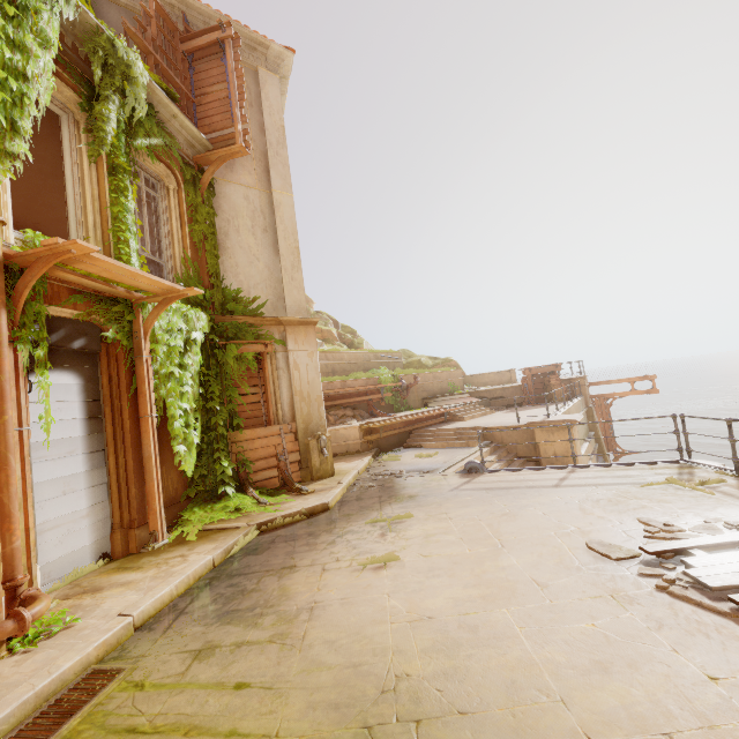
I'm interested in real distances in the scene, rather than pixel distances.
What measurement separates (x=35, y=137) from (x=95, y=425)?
21.6 feet

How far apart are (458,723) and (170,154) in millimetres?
11085

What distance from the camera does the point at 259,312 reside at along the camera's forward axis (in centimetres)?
1017

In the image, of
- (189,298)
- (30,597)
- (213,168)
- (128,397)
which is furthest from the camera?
(213,168)

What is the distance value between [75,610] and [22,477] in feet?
5.70

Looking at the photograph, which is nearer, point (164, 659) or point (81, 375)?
point (164, 659)

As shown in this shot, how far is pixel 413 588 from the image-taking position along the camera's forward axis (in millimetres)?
4258

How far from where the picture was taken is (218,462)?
8250 mm

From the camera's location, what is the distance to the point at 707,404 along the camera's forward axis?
228 feet

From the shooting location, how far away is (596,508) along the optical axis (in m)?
5.91

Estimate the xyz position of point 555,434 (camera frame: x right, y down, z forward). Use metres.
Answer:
(6.16, 2.16, 12.21)

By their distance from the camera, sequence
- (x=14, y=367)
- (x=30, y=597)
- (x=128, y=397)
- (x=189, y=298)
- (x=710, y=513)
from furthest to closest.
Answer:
(x=189, y=298)
(x=128, y=397)
(x=710, y=513)
(x=14, y=367)
(x=30, y=597)

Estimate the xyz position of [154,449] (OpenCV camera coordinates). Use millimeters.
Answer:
(-3875, 1444, 6648)

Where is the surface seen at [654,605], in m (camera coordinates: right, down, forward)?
(2.63, 2.18, 3.41)

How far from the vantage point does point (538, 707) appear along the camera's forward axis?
8.30ft

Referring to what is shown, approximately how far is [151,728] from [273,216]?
10883 millimetres

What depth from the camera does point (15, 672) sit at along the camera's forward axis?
340cm

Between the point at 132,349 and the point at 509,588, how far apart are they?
698 centimetres

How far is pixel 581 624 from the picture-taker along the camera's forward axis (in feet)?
10.8

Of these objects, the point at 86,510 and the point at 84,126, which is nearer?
the point at 86,510

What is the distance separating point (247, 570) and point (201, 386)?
4.47 m

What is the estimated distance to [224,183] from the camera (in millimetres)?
10047

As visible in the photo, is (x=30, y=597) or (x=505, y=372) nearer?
(x=30, y=597)
